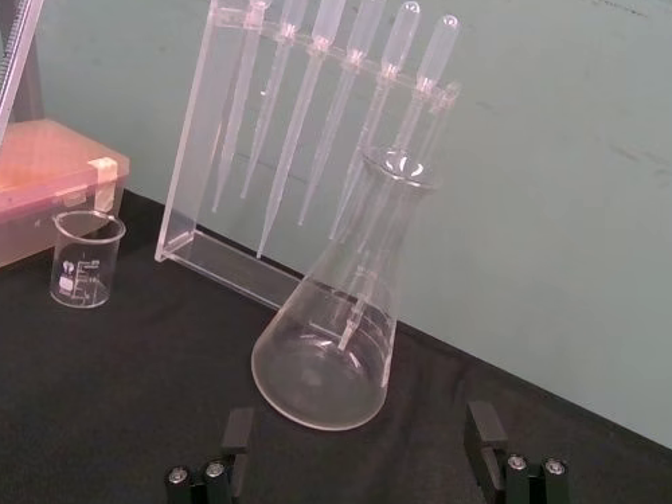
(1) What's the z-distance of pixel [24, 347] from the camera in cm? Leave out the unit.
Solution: 28.2
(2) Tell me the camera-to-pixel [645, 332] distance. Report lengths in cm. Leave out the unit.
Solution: 61.2
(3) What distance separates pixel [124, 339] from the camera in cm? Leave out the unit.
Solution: 31.1
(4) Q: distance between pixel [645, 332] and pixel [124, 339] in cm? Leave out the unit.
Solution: 57.0
